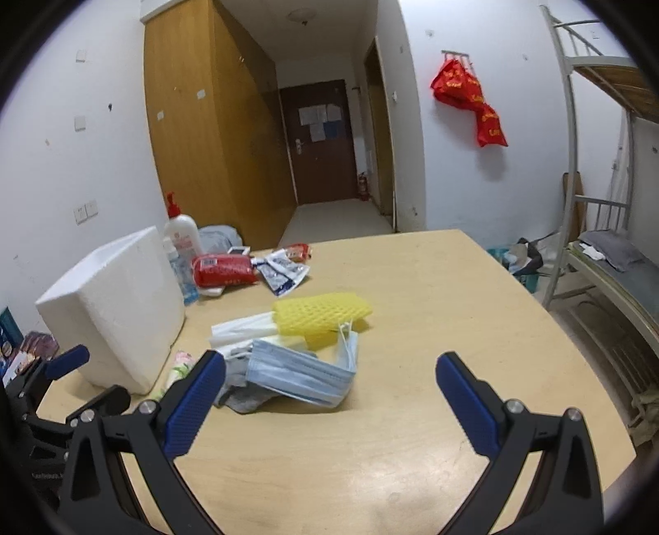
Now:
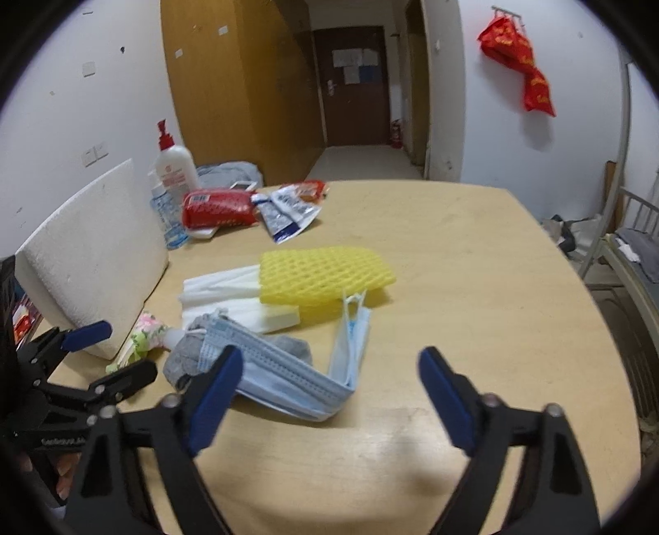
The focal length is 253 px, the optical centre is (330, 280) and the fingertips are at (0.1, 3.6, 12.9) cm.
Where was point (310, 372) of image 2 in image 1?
[327, 365]
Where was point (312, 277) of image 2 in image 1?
[314, 314]
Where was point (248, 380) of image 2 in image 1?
[285, 381]
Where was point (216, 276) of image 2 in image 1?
[237, 322]
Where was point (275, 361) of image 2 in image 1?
[302, 364]
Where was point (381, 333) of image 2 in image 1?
[367, 349]
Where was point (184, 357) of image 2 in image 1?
[230, 373]
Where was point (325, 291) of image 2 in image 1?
[325, 322]
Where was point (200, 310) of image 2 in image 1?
[229, 347]
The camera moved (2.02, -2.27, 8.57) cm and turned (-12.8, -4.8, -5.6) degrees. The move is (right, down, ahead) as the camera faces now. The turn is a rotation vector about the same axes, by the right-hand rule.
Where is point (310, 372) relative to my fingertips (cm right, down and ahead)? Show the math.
In image 1: (327, 365)
Lens distortion: small
Corrected for the turn = (327, 365) rotated by (12.8, 4.8, 5.6) degrees = (343, 306)
Shift in y = 306 - 372 = -66 px
Pixels from centre = 306 - 280 = 26 px
Depth = (focal length * move down - pixels from centre * move ahead) / shift = (253 * (-2.27) - 26 * 8.57) / (-66) = (-574.31 - 222.82) / (-66) = -797.13 / (-66) = 12.1 cm
Right of the camera ≈ -1.0 cm
Down from the camera ≈ 4.6 cm
Offset = (right, down, depth) - fingertips = (-1.0, 4.6, 12.1) - (0.1, 3.6, 12.9) = (-1.1, 1.0, -0.8) cm
Would closing now pinch that exact spot? yes
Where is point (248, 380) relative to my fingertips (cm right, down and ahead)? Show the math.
In image 1: (285, 381)
Lens distortion: small
Corrected for the turn = (285, 381) rotated by (12.8, 4.8, 5.6) degrees = (302, 316)
Shift in y = 316 - 380 = -64 px
Pixels from centre = 316 - 280 = 36 px
Depth = (focal length * move down - pixels from centre * move ahead) / shift = (253 * (-2.27) - 36 * 8.57) / (-64) = (-574.31 - 308.52) / (-64) = -882.83 / (-64) = 13.8 cm
Right of the camera ≈ -4.9 cm
Down from the camera ≈ 6.0 cm
Offset = (right, down, depth) - fingertips = (-4.9, 6.0, 13.8) - (0.1, 3.6, 12.9) = (-5.0, 2.4, 0.9) cm
Would closing now pinch that exact spot? no
